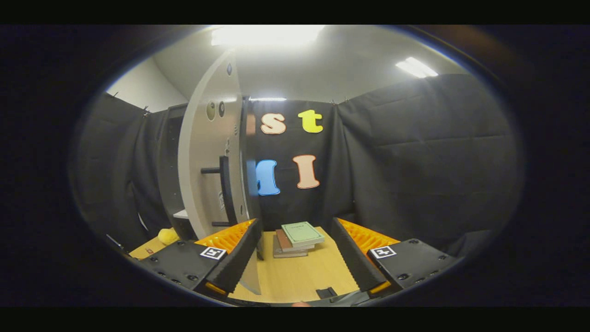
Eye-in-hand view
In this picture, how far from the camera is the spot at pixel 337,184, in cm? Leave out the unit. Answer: 107.5
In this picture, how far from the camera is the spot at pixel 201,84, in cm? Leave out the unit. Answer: 12.8
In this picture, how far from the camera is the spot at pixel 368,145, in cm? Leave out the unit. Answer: 90.8
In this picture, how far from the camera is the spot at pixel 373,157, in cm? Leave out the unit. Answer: 88.3
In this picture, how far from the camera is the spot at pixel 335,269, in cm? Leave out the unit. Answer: 47.8
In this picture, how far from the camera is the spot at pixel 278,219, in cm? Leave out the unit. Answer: 101.8
